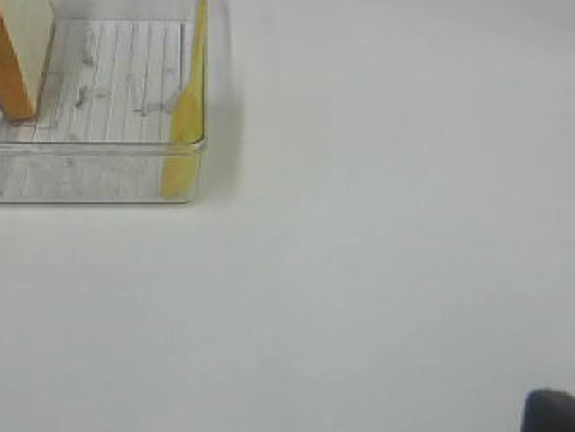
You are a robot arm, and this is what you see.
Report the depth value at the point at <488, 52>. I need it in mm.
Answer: The camera is 576 millimetres from the point at <488, 52>.
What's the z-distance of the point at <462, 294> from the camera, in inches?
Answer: Estimated at 17.3 inches.
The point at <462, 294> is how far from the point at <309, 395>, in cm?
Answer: About 10.0 centimetres apart.
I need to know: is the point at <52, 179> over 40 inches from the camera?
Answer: no
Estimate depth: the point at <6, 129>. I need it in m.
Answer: 0.495 metres, roughly.
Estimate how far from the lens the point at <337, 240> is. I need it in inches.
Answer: Maybe 18.0 inches.
